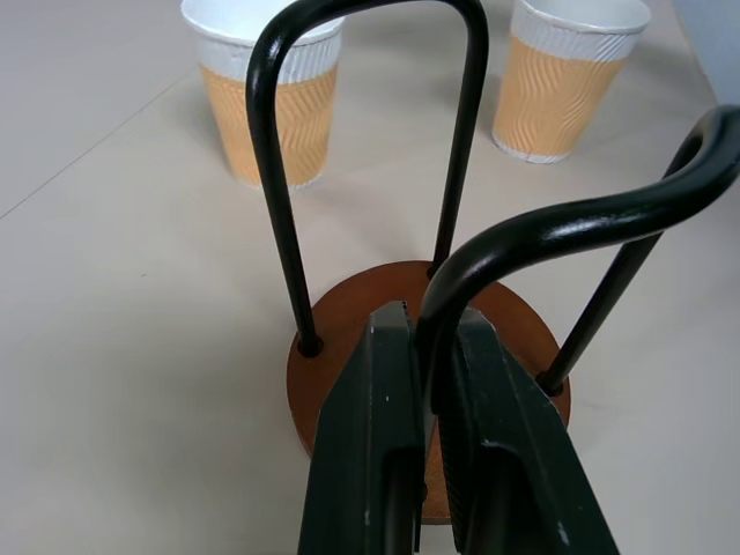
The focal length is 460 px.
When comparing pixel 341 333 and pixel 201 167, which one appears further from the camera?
pixel 201 167

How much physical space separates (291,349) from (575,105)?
213 millimetres

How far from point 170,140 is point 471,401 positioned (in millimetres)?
275

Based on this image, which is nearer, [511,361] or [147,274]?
[511,361]

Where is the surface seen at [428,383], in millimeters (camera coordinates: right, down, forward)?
(10, 17, 77)

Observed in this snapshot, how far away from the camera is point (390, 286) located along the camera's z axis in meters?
0.20

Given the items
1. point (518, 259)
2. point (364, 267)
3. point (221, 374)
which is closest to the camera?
point (518, 259)

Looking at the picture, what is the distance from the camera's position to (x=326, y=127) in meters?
0.24

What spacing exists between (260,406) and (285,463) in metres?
0.02

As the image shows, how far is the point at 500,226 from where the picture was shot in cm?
6.5

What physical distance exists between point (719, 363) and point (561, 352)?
0.339 feet

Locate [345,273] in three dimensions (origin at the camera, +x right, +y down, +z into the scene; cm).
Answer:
(-1.2, -0.3, 22.0)

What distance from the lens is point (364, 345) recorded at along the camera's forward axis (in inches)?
2.98

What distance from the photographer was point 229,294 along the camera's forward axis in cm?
20.6

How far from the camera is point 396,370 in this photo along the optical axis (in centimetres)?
6.8

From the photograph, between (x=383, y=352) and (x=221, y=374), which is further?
(x=221, y=374)

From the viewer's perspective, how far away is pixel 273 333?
19.4 centimetres

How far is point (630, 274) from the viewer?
11.8 cm

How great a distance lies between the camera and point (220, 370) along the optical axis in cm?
18.2

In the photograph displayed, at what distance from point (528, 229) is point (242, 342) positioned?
152mm

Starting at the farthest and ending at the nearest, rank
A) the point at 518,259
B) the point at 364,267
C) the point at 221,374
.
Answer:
1. the point at 364,267
2. the point at 221,374
3. the point at 518,259

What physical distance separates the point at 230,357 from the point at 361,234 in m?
0.09

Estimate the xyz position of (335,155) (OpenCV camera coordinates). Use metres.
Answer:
(-0.021, -0.076, 0.280)
